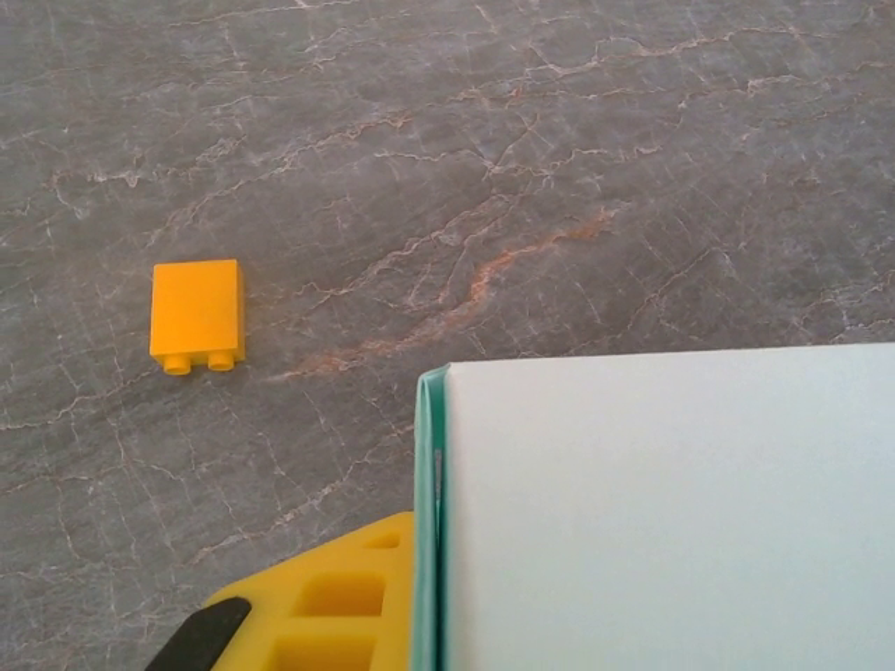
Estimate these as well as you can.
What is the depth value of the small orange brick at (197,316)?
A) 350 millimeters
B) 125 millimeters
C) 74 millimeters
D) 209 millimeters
D) 209 millimeters
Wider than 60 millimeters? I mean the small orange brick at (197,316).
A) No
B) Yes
A) No
